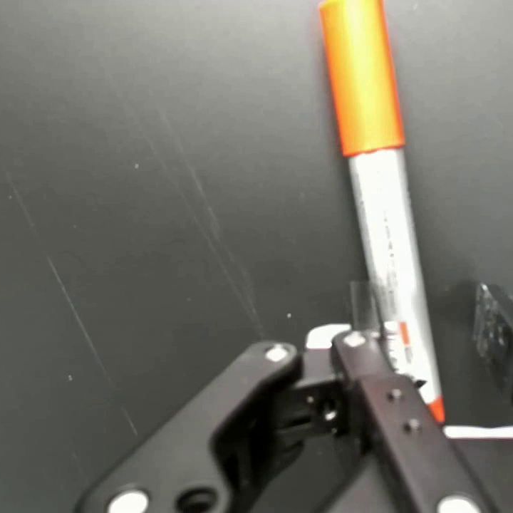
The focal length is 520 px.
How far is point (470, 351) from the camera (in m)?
0.181
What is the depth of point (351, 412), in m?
0.104
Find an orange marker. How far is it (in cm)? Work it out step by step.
Location: (361, 70)
Endpoints: (358, 215), (409, 206)
Apparent span = sqrt((409 - 358)^2 + (215 - 206)^2) = 52 px
Actual span ≈ 1.6 cm
Distance from the camera = focal length * actual span / apparent span = 520 * 1.6 / 52 = 16.0 cm
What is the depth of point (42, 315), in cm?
18.5
